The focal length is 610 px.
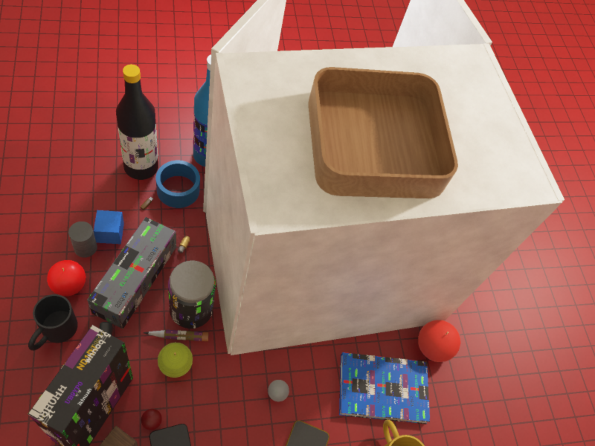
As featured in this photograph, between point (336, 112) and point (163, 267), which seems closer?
point (336, 112)

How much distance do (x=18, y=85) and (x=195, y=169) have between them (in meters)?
0.485

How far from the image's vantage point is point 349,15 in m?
1.742

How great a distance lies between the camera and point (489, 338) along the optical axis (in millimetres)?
1301

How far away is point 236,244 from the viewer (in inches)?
36.11

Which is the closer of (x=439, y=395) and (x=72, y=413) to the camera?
(x=72, y=413)

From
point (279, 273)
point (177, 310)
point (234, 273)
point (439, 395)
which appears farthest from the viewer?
point (439, 395)

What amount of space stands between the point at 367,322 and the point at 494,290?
349mm

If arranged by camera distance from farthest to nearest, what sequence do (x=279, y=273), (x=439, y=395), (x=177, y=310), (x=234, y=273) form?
(x=439, y=395), (x=177, y=310), (x=234, y=273), (x=279, y=273)

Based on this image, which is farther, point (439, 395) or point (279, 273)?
point (439, 395)

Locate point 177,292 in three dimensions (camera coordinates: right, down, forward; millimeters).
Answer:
(-214, 124, 1093)

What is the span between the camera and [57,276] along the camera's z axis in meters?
1.154

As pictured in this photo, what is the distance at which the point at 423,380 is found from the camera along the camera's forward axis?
121.1 centimetres

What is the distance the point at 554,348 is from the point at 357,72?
0.793 meters

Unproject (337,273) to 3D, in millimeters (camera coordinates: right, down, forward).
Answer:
(61, 77, 947)

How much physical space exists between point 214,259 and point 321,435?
40.3 cm

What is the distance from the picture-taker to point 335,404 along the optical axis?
117.8 centimetres

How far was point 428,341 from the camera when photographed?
120.7cm

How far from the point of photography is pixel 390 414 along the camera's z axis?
1.167m

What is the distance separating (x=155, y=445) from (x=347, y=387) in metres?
0.369

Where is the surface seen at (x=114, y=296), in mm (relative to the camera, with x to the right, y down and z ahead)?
(-341, 138, 1144)

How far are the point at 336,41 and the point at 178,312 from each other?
0.914 meters

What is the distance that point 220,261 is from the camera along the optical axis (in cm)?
115.5
